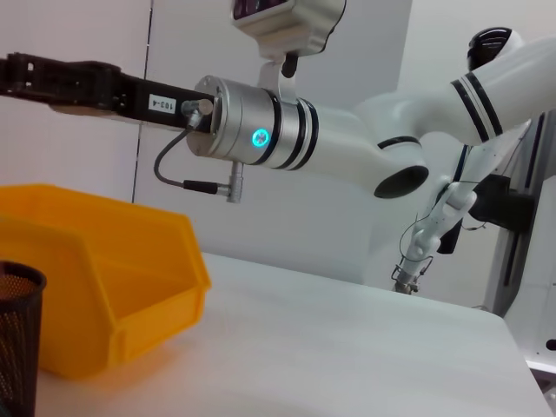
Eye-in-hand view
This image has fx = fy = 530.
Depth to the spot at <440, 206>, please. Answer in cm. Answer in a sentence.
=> Relative to the camera, the spot at <440, 206> sits at a depth of 187.1 cm.
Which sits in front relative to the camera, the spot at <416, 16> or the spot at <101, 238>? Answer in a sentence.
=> Between the spot at <416, 16> and the spot at <101, 238>, the one that comes first in depth is the spot at <101, 238>.
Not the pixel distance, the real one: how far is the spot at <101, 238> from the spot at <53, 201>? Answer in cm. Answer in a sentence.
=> The distance from the spot at <101, 238> to the spot at <53, 201> is 7.0 cm.
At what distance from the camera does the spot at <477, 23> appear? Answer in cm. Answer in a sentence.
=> In this image, the depth of the spot at <477, 23> is roughly 214.7 cm.
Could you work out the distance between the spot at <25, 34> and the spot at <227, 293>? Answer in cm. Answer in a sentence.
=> The estimated distance from the spot at <227, 293> to the spot at <25, 34> is 37.9 cm.
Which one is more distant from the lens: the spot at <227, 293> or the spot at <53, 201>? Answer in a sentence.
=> Comparing the spot at <53, 201> and the spot at <227, 293>, the more distant object is the spot at <227, 293>.
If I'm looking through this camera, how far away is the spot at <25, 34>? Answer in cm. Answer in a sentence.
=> From the viewpoint of this photo, the spot at <25, 34> is 59.4 cm away.
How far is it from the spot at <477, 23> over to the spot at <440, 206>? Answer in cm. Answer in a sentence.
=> The spot at <477, 23> and the spot at <440, 206> sit about 81.9 cm from each other.
